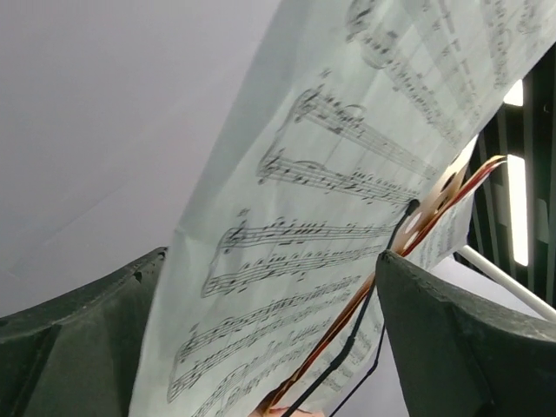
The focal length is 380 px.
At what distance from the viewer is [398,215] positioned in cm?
23.6

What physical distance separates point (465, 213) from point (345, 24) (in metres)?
0.40

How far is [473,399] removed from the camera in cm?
7.4

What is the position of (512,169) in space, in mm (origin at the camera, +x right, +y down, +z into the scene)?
(1758, -290, 2791)

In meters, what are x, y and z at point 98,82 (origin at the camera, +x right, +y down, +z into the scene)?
(-0.247, -0.173, 0.517)

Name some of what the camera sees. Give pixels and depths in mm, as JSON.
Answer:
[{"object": "sheet", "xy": [334, 217], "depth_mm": 170}]

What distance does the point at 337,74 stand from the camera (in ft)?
0.36

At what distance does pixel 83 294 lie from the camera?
95mm

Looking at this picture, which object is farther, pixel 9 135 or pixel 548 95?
pixel 548 95

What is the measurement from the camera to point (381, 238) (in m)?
0.24

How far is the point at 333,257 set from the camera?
199 millimetres

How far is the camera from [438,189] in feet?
0.94

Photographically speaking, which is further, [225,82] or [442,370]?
[225,82]

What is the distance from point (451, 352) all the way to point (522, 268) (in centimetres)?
428.3

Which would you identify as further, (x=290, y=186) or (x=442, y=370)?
(x=290, y=186)

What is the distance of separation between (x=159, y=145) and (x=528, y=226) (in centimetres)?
343.1

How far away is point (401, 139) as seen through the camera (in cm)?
17.1

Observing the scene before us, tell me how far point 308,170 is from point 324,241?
0.06m
